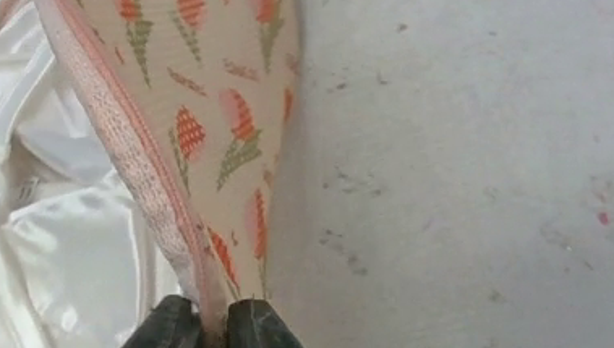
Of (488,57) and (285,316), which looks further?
(488,57)

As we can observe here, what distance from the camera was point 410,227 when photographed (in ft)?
1.028

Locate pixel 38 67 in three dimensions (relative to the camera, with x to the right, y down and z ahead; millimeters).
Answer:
(-140, -56, 357)

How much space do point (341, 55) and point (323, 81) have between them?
0.053 feet

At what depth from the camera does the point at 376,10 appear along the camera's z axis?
364 mm

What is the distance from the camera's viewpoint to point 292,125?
1.152 feet

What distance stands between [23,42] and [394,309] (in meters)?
0.237

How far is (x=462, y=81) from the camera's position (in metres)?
0.336

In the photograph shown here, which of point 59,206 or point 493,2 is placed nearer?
point 59,206

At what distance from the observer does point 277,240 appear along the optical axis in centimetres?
32.7

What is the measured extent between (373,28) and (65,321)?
0.673 ft

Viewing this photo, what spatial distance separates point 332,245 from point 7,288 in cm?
15.2

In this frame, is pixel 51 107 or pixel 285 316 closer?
pixel 285 316

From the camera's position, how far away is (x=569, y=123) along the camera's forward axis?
0.314m

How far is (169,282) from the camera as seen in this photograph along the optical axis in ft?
0.985

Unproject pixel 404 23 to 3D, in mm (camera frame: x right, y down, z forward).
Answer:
(46, -73, 357)

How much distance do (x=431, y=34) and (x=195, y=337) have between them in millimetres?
264

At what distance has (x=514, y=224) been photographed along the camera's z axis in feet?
0.993

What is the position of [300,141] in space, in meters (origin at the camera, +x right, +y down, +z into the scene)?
(-0.004, -0.015, 0.346)

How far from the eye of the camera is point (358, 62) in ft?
1.167

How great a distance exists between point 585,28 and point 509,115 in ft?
0.171
